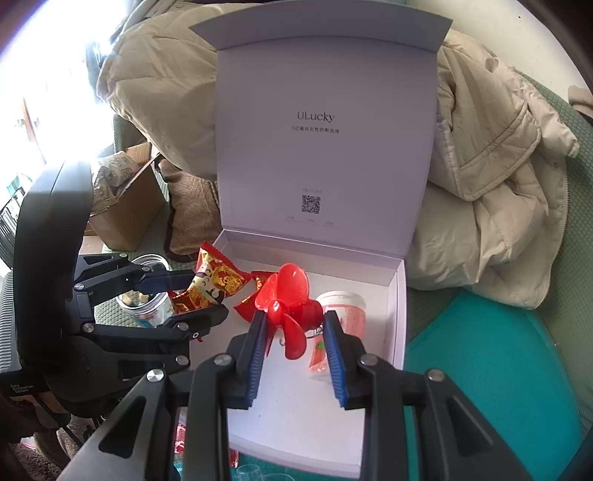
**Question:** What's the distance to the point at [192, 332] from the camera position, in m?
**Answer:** About 0.13 m

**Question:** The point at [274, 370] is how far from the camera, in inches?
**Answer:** About 9 in

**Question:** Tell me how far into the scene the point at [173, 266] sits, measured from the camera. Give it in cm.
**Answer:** About 32 cm

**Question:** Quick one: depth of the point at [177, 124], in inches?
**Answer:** About 8 in

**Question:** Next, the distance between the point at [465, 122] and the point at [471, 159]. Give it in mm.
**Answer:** About 46 mm

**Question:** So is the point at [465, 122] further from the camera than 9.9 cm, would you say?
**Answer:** Yes

